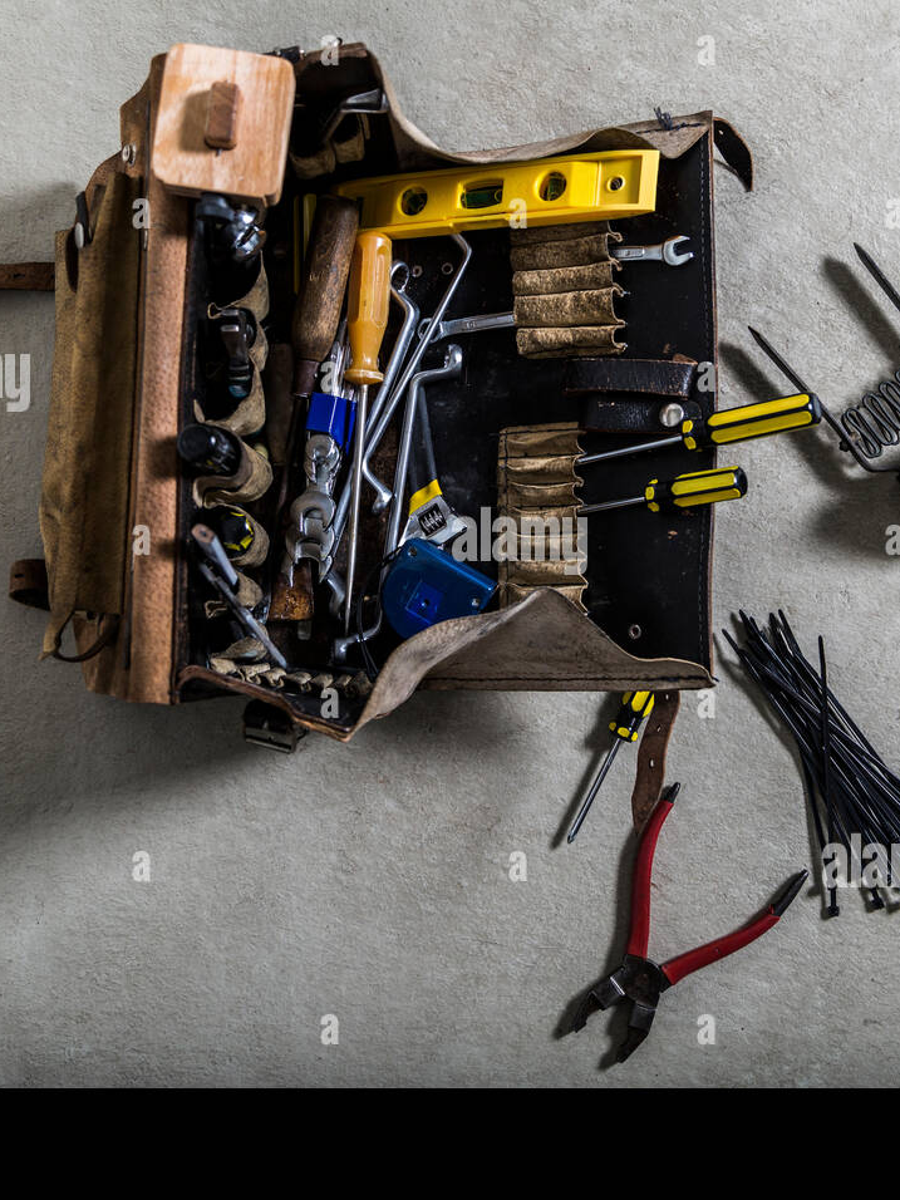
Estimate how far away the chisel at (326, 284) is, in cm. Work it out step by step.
Edges: (341, 196), (301, 397)
Real size across the line of sight ≈ 13.0 cm
Size in pixels = √((341 - 301)² + (397 - 196)²) = 205 px
Focal length ≈ 1200 px
Distance from the camera = focal length × real size / size in pixels = 1200 × 13.0 / 205 = 76.1 cm
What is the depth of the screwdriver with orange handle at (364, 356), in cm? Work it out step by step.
Edges: (374, 231), (344, 653)
Real size across the line of sight ≈ 27.1 cm
Size in pixels = √((374 - 344)² + (653 - 231)²) = 423 px
Distance from the camera = focal length × real size / size in pixels = 1200 × 27.1 / 423 = 76.9 cm
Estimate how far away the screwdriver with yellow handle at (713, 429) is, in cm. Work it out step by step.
Edges: (577, 458), (822, 407)
Real size across the line of sight ≈ 16.0 cm
Size in pixels = √((822 - 577)² + (458 - 407)²) = 250 px
Distance from the camera = focal length × real size / size in pixels = 1200 × 16.0 / 250 = 76.8 cm
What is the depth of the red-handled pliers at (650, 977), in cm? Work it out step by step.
Edges: (561, 1033), (808, 873)
Real size across the line of sight ≈ 20.8 cm
Size in pixels = √((808 - 561)² + (1033 - 873)²) = 294 px
Distance from the camera = focal length × real size / size in pixels = 1200 × 20.8 / 294 = 84.9 cm
